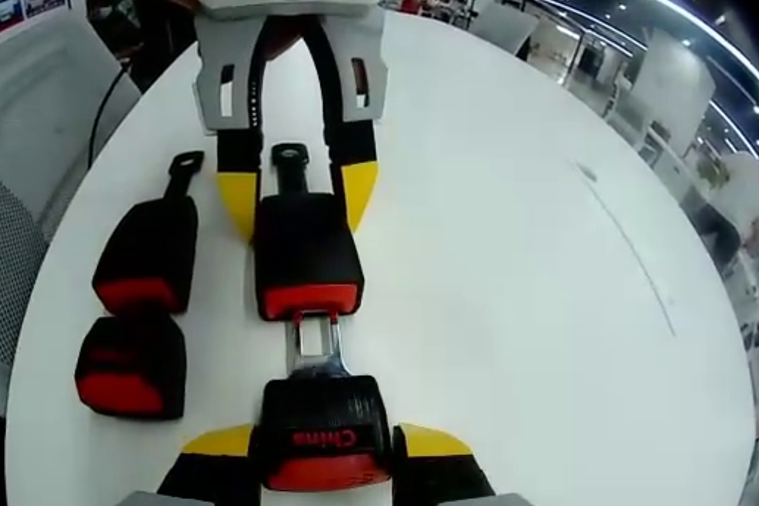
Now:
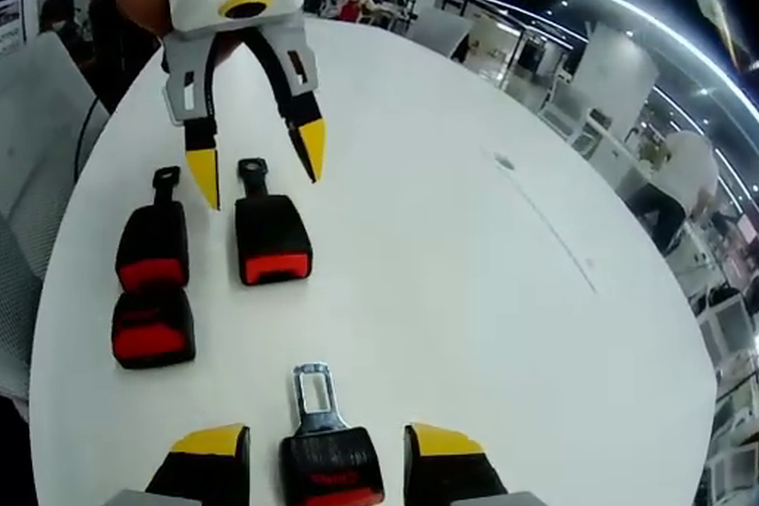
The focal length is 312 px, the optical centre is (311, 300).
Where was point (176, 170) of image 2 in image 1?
[199, 157]
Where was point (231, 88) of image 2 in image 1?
[280, 71]
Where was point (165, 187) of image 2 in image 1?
[181, 175]
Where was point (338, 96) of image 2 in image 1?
[402, 83]
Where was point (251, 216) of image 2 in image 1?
[282, 223]
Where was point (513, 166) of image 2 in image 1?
[595, 177]
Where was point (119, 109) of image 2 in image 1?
[151, 91]
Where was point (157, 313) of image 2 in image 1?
[133, 359]
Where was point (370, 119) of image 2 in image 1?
[440, 111]
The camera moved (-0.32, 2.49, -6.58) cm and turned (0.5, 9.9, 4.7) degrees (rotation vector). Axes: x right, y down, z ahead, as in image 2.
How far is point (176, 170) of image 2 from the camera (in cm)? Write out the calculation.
In image 1: (199, 157)
Lens distortion: too large to triangulate
Depth by eye ≈ 28.6 cm
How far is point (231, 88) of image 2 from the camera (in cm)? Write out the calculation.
In image 1: (280, 71)
Lens distortion: too large to triangulate
Depth by eye ≈ 44.1 cm
